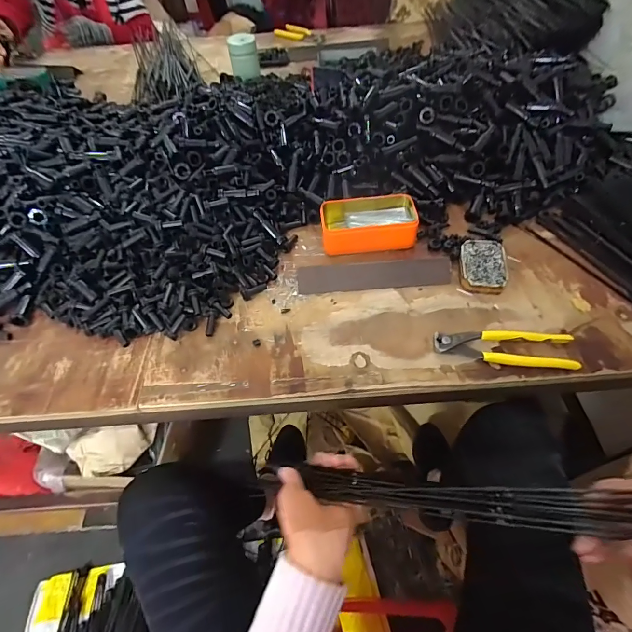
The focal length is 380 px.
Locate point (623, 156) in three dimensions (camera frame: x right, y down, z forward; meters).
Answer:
(0.505, -0.263, 0.624)

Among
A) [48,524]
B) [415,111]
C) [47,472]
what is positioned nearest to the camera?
[415,111]

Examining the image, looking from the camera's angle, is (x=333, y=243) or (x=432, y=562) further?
(x=432, y=562)

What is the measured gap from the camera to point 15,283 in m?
0.557

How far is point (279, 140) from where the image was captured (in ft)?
2.182

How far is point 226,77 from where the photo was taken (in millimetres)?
871

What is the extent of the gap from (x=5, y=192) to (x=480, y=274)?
76.0 centimetres

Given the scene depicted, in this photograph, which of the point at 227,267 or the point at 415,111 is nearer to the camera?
the point at 227,267

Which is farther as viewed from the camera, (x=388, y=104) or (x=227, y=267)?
(x=388, y=104)

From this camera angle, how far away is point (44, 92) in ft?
2.918

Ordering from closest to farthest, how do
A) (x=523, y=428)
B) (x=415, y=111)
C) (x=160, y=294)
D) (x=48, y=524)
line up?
(x=523, y=428) → (x=160, y=294) → (x=415, y=111) → (x=48, y=524)

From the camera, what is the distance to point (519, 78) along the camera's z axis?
0.637 metres

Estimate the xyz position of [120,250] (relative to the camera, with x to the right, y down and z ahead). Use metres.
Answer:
(-0.283, -0.095, 0.552)

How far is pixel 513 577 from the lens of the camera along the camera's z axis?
39.3cm

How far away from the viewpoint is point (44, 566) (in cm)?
100.6

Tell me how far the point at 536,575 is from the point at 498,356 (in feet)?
0.751

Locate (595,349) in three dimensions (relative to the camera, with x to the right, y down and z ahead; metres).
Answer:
(0.342, 0.040, 0.464)

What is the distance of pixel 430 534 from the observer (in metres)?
0.974

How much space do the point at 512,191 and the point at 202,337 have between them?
0.535 meters

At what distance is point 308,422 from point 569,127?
3.043ft

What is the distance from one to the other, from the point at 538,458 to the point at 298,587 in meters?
0.314

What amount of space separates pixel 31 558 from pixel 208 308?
1.010 m

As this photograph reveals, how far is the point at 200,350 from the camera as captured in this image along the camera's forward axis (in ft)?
1.657
